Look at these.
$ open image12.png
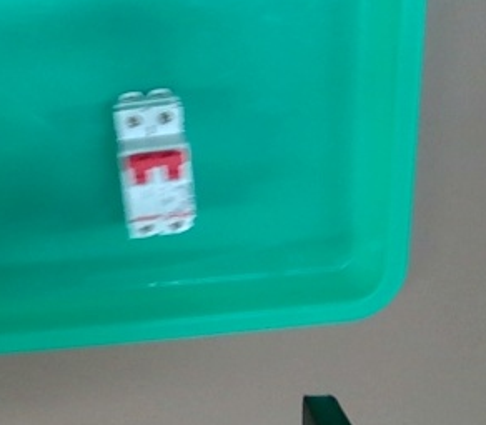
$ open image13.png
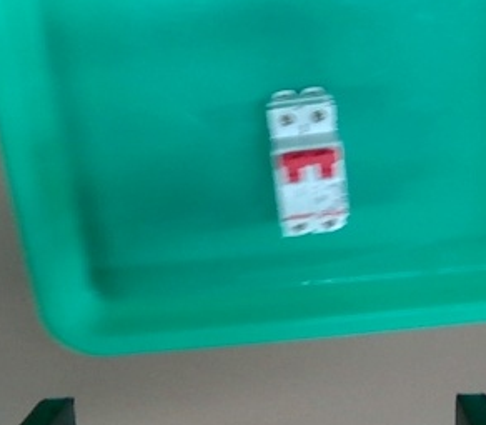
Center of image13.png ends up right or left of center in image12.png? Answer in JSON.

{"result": "left"}

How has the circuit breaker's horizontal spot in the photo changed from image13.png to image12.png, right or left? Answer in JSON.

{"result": "left"}

